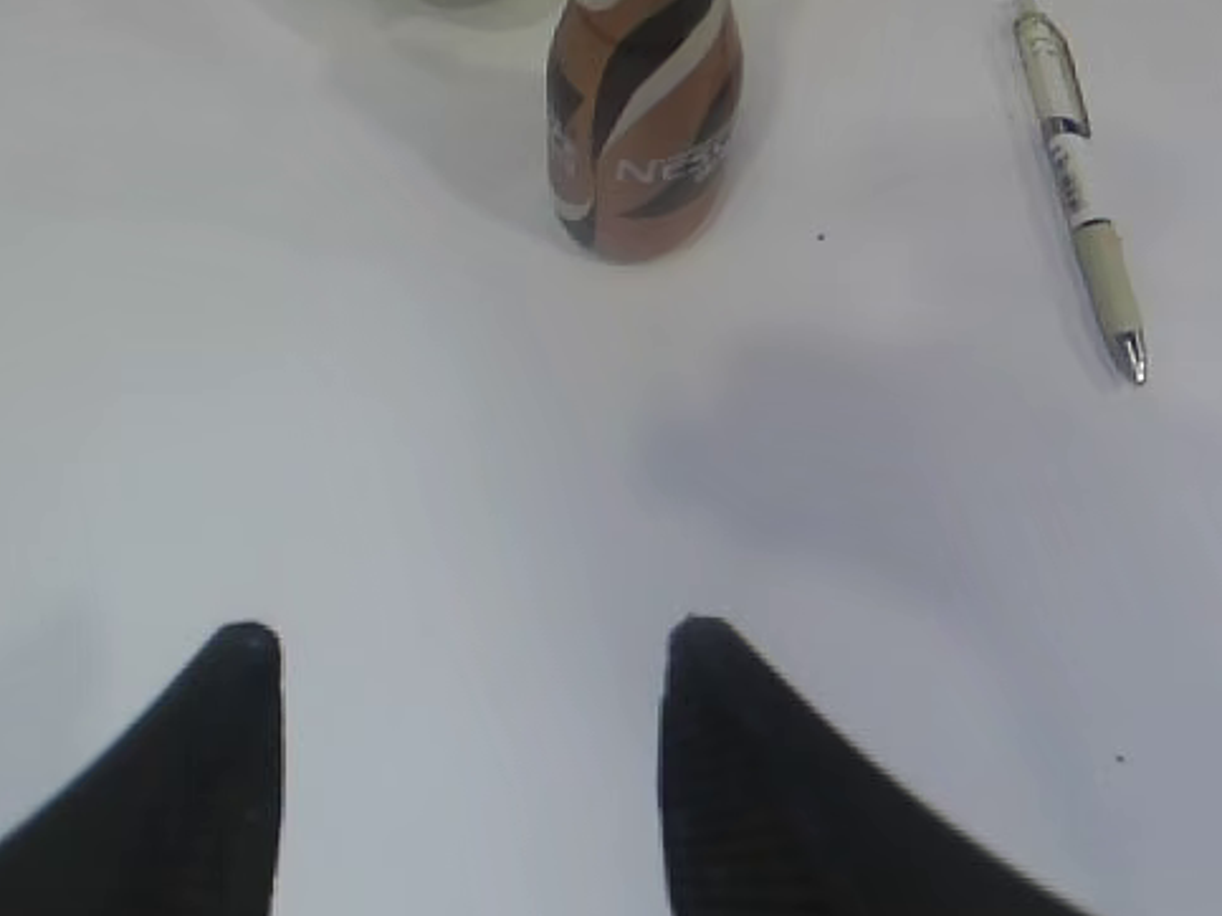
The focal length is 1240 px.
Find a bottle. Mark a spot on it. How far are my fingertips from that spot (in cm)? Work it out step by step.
Where the fingertips would meet: at (470, 709), depth ≈ 12.0 cm
Bottle: at (643, 69), depth ≈ 32.9 cm
Ahead = object depth - fingertip depth = 32.9 - 12.0 = 20.9 cm
Right of the fingertips ≈ 5.0 cm
Down from the fingertips ≈ -11.4 cm
Total distance = √(ahead² + right² + down²) = √(20.9² + 5.0² + (-11.4)²) = 24.3 cm
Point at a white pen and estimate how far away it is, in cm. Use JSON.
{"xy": [1043, 49], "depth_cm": 43.2}
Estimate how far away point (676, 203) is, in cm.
38.5
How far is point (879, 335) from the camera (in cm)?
40.5
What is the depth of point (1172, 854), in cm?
34.3
